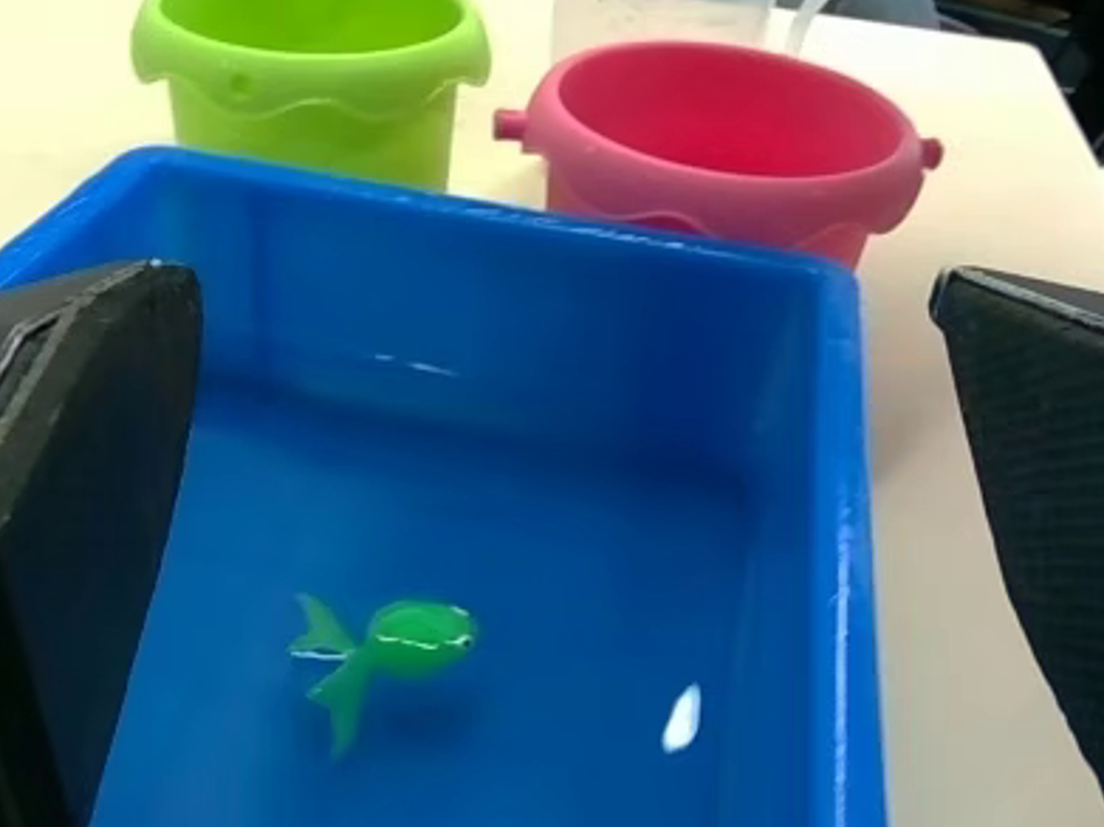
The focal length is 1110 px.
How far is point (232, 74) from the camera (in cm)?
32.7
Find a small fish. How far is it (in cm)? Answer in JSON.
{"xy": [413, 639], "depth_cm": 23.2}
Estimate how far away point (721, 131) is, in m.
0.376
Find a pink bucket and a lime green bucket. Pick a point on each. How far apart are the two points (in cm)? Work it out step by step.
Pink bucket: pixel (741, 145), depth ≈ 37.4 cm
Lime green bucket: pixel (320, 60), depth ≈ 32.7 cm
Difference across the image ≈ 13.5 cm
Depth difference = 37.4 − 32.7 = 4.7 cm
Distance = √(difference across the image² + depth difference²) = √(13.5² + 4.7²) = 14.3 cm
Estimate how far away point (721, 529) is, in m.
0.289
